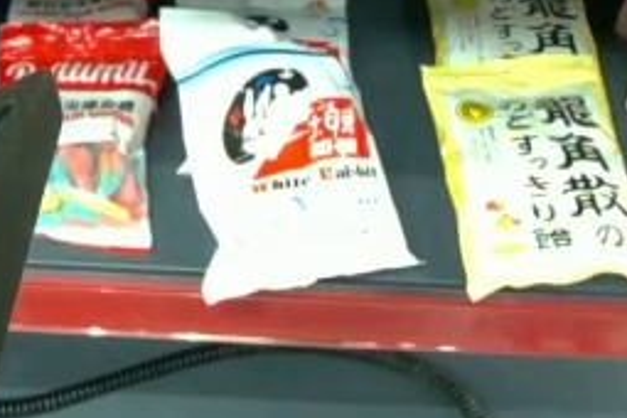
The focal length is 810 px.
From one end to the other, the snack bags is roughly 16.2 centimeters.
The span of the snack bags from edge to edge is 11.0 centimeters.
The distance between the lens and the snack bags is 48.4 centimeters.
